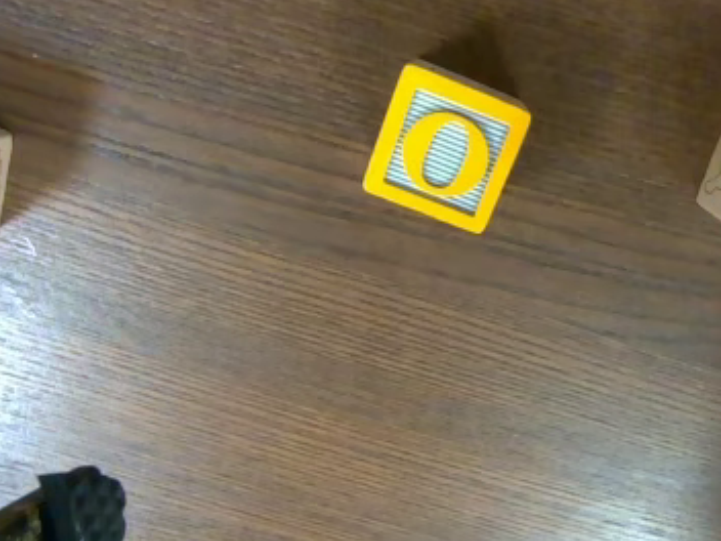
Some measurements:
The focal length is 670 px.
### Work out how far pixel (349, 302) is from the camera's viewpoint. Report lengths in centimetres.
19.7 centimetres, roughly.

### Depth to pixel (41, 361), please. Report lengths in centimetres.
Depth: 21.9 centimetres.

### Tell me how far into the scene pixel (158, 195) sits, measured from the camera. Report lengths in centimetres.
About 19.5 centimetres from the camera.

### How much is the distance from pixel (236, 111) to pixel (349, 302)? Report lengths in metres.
Around 0.061 metres, point to point.

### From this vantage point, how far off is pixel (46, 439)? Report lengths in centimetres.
That's 22.9 centimetres.

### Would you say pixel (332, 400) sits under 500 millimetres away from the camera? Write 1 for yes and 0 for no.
1

